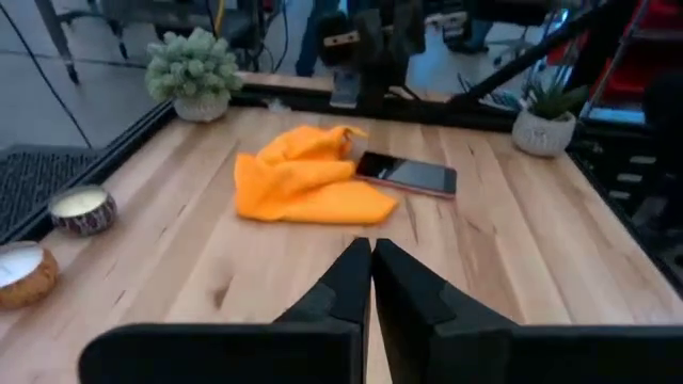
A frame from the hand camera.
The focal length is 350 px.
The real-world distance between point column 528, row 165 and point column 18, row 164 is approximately 104.6 cm.
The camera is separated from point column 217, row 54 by 56.8 cm.
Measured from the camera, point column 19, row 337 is 30.5 cm away.
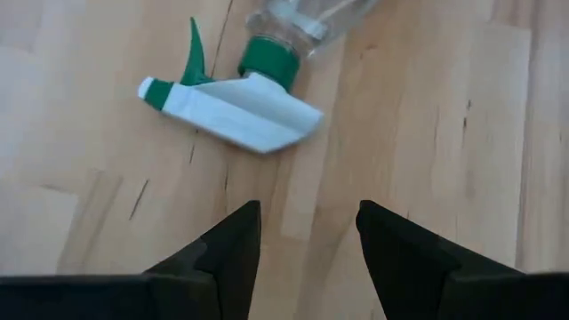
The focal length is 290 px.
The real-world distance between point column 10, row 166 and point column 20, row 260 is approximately 5.2 cm.
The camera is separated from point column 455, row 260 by 6.3 cm.
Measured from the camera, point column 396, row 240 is 7.9 cm away.
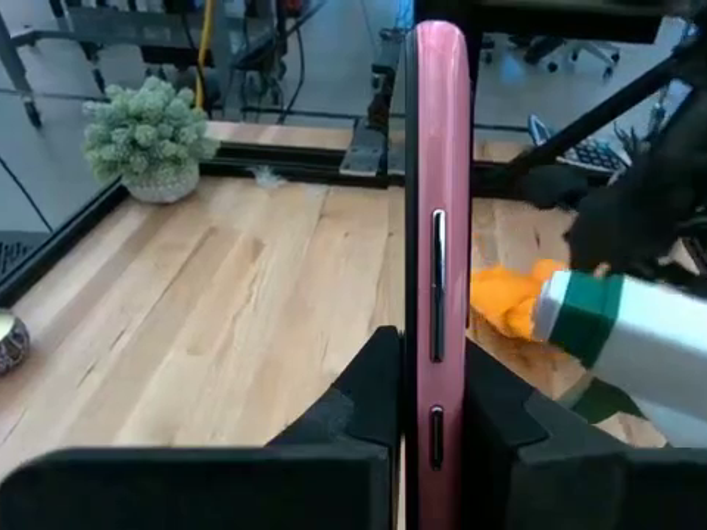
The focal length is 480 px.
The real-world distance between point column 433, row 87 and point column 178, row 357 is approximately 42.8 cm.
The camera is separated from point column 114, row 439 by 38.3 cm.
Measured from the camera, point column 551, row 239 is 58.4 cm away.
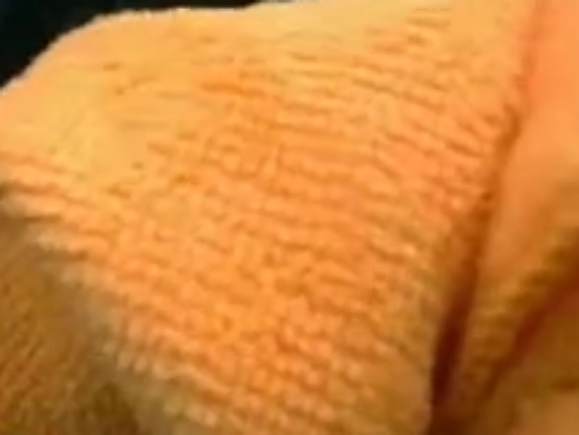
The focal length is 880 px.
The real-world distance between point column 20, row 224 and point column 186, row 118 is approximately 1.9 cm.
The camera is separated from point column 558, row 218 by 8.4 cm.
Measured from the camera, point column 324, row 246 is 8.2 cm away.
